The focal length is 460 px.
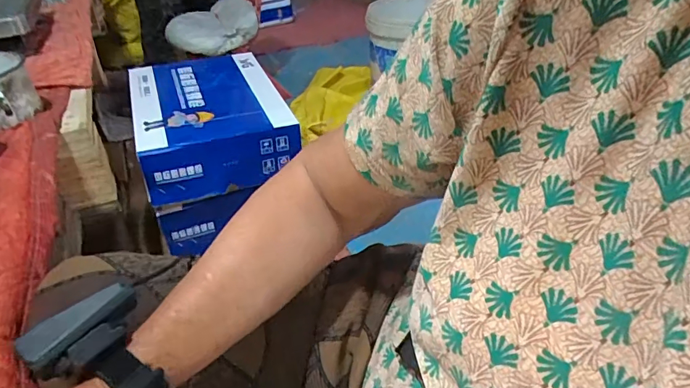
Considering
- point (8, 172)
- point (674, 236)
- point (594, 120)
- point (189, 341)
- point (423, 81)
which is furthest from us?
point (8, 172)

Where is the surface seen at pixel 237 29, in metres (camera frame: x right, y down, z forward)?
(-0.391, -0.601, 1.687)

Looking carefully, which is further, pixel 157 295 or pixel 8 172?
pixel 8 172

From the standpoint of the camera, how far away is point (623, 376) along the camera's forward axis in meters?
0.202

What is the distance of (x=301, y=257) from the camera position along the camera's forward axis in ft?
1.237

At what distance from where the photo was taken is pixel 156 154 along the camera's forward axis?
0.797m

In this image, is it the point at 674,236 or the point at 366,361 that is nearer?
the point at 674,236

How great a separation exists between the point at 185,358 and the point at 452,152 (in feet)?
0.724

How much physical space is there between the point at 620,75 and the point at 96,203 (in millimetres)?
779

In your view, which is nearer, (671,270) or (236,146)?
(671,270)

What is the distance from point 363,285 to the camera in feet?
1.484

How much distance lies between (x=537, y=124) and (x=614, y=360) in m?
0.117

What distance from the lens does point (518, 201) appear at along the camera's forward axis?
0.251 m

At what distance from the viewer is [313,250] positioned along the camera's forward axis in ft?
1.249

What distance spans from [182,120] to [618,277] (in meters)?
0.804

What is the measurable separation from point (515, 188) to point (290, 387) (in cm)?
28.4

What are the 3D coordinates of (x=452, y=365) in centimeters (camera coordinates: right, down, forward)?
(6.3, 10.0, 27.1)

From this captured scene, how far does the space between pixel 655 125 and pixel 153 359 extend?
1.006 ft

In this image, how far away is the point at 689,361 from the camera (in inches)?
6.78

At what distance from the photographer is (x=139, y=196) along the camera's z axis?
4.657ft

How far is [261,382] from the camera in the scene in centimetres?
41.8

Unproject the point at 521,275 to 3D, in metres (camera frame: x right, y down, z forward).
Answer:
(0.092, 0.043, 0.241)

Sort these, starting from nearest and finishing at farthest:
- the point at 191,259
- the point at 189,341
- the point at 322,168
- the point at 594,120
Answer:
the point at 594,120, the point at 189,341, the point at 322,168, the point at 191,259
